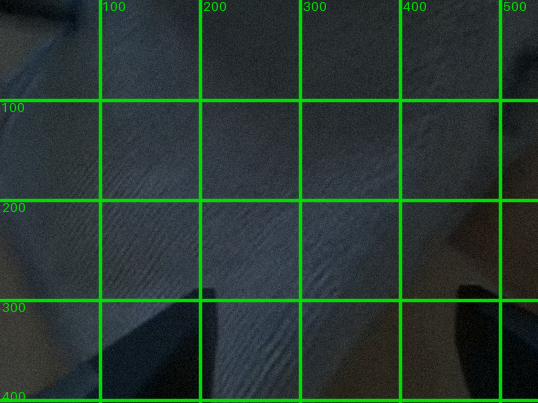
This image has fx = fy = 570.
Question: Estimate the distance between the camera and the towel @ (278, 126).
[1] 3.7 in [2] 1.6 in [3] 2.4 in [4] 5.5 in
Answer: [4]

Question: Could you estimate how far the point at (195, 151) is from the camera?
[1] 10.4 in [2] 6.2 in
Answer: [2]

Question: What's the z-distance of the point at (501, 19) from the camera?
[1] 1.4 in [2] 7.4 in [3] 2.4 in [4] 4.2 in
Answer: [4]

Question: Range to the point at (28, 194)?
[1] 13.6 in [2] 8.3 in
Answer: [2]

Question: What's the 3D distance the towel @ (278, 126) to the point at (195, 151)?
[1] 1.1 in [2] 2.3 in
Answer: [1]

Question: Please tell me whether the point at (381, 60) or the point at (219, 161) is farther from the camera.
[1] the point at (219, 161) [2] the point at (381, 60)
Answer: [1]

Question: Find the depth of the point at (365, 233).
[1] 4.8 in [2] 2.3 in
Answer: [1]

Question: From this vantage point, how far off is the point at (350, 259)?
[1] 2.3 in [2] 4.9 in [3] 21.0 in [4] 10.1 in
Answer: [2]

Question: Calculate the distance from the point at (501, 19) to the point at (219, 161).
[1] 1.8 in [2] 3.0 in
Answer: [2]

